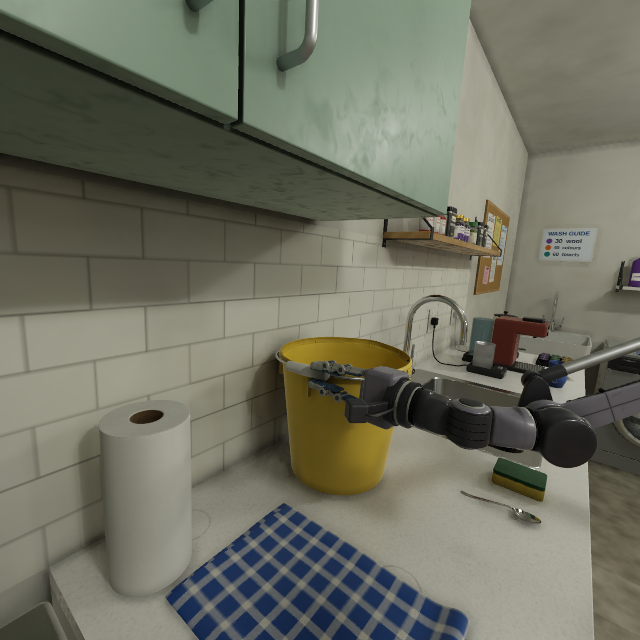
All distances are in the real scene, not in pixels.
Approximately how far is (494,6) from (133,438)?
1943 millimetres

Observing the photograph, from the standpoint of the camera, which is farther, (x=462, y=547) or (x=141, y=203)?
(x=462, y=547)

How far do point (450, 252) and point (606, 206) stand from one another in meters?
2.07

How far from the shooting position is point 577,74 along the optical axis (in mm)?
1775

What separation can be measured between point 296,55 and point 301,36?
0.05m

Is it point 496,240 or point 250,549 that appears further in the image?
point 496,240

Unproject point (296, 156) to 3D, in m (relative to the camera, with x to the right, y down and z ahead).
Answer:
(-0.023, -0.162, 0.330)

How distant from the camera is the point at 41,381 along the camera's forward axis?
43.8cm

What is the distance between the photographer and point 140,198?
50.0cm

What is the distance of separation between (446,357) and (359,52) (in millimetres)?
1566

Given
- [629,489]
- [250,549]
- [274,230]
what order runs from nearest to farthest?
[250,549] → [274,230] → [629,489]

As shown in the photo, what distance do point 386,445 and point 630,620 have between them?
162.7cm

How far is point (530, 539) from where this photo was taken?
0.57 meters

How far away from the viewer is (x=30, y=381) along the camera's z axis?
42.9cm

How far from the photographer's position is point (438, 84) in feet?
1.72

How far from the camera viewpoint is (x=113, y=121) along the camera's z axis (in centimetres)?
25.9

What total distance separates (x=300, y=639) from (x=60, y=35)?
0.58m

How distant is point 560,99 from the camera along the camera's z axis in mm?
2038

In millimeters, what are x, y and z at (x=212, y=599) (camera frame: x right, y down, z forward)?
(-142, 370, 440)

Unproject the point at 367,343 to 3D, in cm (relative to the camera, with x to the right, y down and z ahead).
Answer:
(12.0, 5.9, 83.8)

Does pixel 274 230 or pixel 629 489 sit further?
pixel 629 489

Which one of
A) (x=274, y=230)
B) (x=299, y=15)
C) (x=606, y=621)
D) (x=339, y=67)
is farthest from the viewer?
(x=606, y=621)

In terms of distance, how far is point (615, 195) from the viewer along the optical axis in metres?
2.69
